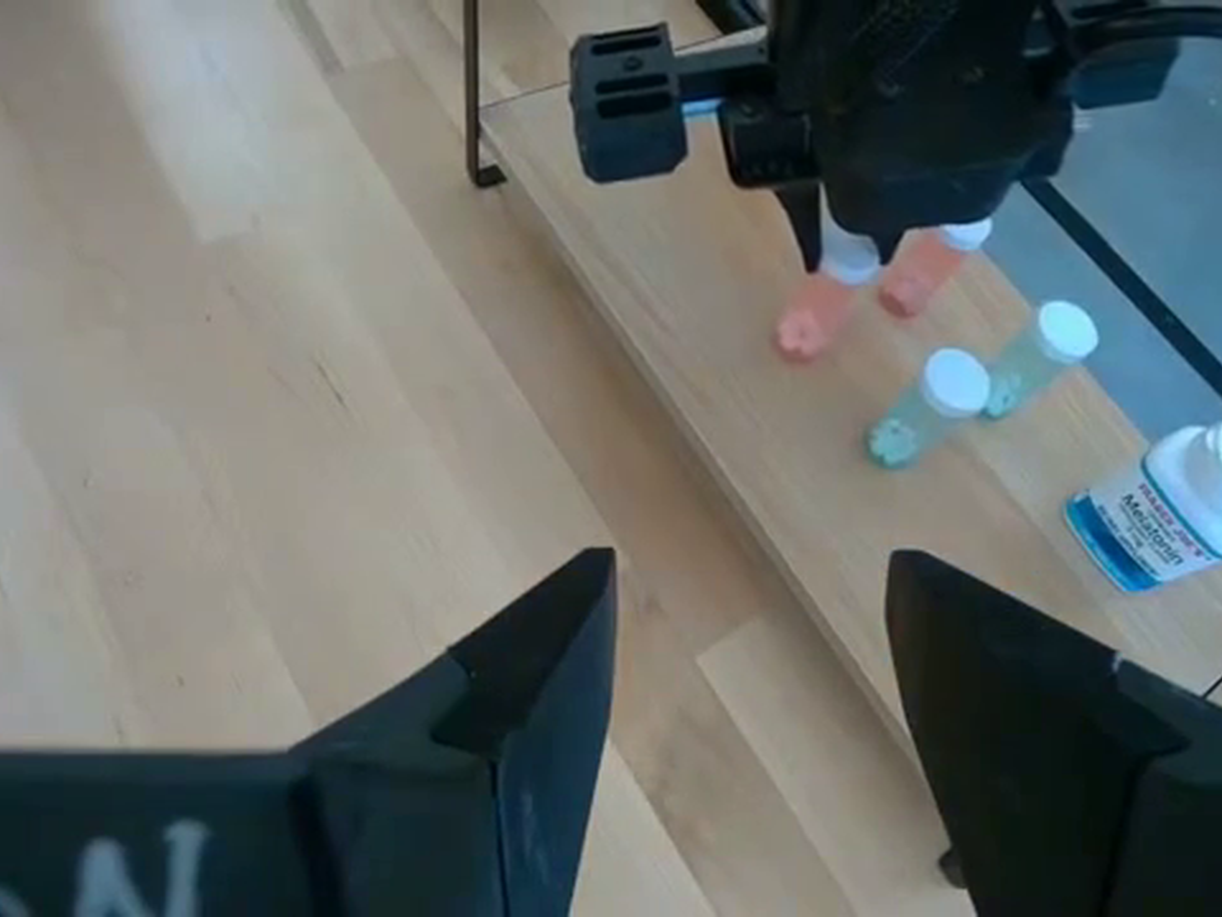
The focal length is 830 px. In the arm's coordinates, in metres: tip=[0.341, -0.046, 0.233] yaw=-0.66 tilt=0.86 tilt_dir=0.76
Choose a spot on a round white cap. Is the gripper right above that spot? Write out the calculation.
Round white cap: pixel (955, 383)
Where the gripper would land: (597, 788)
Offset right in the picture ≈ 0.119 m
Offset up in the picture ≈ 0.133 m
Picture right, in the arm's axes = (cos(yaw), sin(yaw)) = (cos(-0.66), sin(-0.66)) = (0.790, -0.613)
Picture up, in the arm's axes = (-sin(yaw), cos(yaw)) = (0.613, 0.790)
Move = offset right · picture right + offset up · picture up = 0.119 · (0.790, -0.613) + 0.133 · (0.613, 0.790) = (0.176, 0.032) m
Goal = tip + move = (0.341, -0.046) + (0.176, 0.032) = (0.517, -0.014) m
Distance to move = √(0.176² + 0.032²) = 0.179 m
Lined up (within 0.02 m)? 0.179 ≥ 0.02, so no
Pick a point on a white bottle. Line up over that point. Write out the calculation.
White bottle: pixel (1179, 513)
Where the gripper would land: (597, 788)
Offset right in the picture ≈ 0.210 m
Offset up in the picture ≈ 0.090 m
Picture right, in the arm's axes = (cos(yaw), sin(yaw)) = (cos(-0.66), sin(-0.66)) = (0.790, -0.613)
Picture up, in the arm's axes = (-sin(yaw), cos(yaw)) = (0.613, 0.790)
Move = offset right · picture right + offset up · picture up = 0.210 · (0.790, -0.613) + 0.090 · (0.613, 0.790) = (0.221, -0.058) m
Goal = tip + move = (0.341, -0.046) + (0.221, -0.058) = (0.562, -0.104) m
Distance to move = √(0.221² + (-0.058)²) = 0.228 m
Already lined up (within 0.02 m)? 0.228 ≥ 0.02, so no
